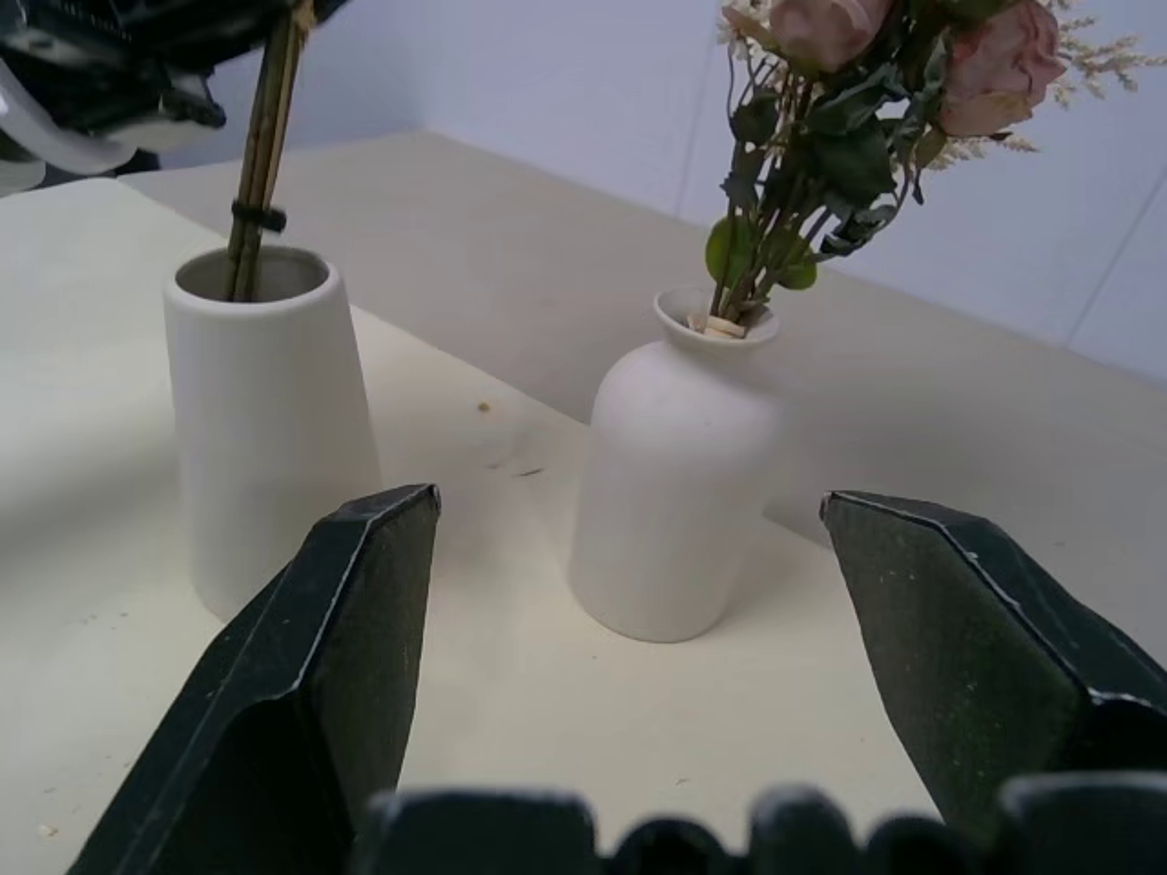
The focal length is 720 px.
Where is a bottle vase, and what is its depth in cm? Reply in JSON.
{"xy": [671, 485], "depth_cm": 26.0}
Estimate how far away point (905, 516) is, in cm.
8.3
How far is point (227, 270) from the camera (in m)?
0.25
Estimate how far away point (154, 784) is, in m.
0.05
